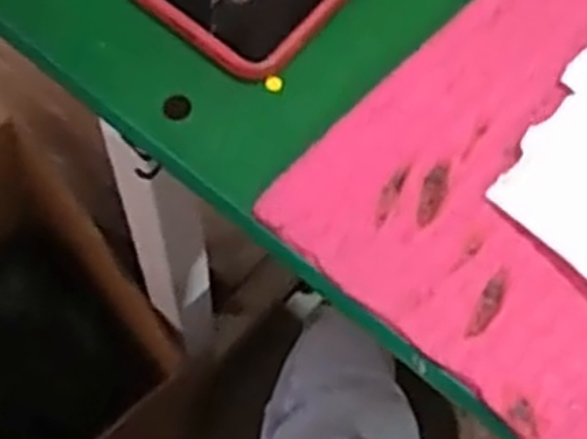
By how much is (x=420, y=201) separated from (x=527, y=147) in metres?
0.046

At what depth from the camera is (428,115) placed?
1.294ft

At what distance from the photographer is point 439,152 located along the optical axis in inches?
15.30

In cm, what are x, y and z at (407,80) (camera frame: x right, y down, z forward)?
(4.5, -5.5, 40.1)

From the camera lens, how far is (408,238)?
37.6 centimetres

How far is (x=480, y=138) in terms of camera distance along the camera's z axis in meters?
0.390

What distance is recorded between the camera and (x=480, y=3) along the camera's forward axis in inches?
16.36

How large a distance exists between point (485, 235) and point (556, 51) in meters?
0.084

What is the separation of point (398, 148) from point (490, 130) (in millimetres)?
36

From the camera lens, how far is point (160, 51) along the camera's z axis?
41.0cm

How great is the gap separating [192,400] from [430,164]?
729mm

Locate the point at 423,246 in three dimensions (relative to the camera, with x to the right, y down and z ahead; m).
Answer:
(0.049, 0.011, 0.375)

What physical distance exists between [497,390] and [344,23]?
0.165 meters

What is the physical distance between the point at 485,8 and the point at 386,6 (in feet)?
0.132

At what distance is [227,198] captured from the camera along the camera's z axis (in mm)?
383

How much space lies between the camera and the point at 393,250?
0.375 m

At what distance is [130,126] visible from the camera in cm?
39.7

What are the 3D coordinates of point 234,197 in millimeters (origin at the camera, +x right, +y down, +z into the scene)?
(-23, -8, 382)
